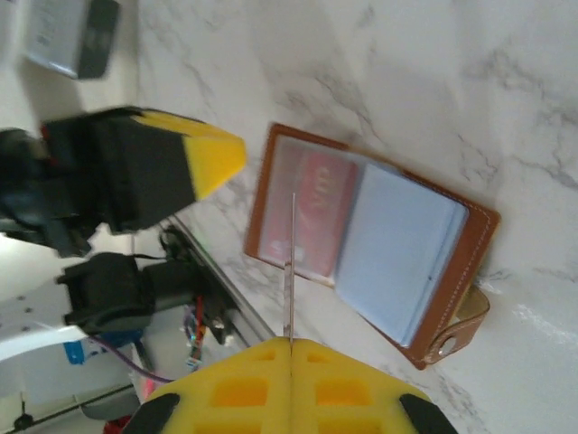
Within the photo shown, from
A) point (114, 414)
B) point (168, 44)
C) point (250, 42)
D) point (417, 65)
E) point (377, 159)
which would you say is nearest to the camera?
point (417, 65)

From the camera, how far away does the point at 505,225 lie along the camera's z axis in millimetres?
165

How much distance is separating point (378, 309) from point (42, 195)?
0.630 feet

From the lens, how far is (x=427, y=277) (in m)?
0.19

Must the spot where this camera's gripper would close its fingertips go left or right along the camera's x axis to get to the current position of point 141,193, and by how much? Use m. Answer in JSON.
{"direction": "left", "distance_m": 0.079}

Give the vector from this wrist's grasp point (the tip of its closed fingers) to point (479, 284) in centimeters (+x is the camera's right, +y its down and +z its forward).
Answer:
(9.6, -0.3, 8.6)

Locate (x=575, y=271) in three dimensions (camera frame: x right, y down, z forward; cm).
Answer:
(11.9, 2.1, 14.6)

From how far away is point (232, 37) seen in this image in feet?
1.09

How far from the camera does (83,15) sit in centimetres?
16.2

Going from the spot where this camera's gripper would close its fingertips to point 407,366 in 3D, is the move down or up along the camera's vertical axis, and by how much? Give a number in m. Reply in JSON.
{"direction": "down", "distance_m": 0.056}

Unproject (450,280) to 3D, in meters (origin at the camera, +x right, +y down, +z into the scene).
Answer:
(0.083, 0.031, 0.183)

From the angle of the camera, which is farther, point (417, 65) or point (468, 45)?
point (417, 65)

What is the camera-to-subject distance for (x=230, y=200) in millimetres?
380

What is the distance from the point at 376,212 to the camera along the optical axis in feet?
0.68

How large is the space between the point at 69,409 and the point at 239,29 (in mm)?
3355

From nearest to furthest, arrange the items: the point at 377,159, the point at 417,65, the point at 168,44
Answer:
the point at 417,65 → the point at 377,159 → the point at 168,44

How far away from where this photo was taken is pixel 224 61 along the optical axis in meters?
0.35

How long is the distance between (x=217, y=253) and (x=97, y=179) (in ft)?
0.81

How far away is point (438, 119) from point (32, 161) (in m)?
0.20

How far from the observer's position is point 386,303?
21.5 centimetres

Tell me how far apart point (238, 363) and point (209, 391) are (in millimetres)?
11

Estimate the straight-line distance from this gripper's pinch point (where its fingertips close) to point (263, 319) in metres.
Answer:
0.28

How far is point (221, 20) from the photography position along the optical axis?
0.34 m

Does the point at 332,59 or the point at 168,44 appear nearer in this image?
the point at 332,59

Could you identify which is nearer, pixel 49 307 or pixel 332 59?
pixel 332 59

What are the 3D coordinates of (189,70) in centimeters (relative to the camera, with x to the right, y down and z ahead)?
(-11.8, -17.7, 41.8)

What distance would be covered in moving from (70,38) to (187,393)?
0.570 ft
